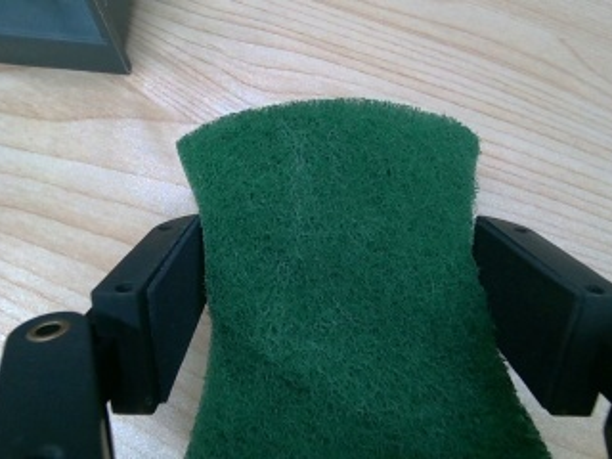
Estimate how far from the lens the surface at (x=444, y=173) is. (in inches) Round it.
4 inches
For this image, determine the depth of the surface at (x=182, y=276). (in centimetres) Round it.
8 centimetres
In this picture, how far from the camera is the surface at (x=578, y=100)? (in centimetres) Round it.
15 centimetres
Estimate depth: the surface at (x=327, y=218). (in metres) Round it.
0.09 metres
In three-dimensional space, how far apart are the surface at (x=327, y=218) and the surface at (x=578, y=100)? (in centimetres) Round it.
12 centimetres
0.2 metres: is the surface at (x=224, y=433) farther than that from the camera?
Nope
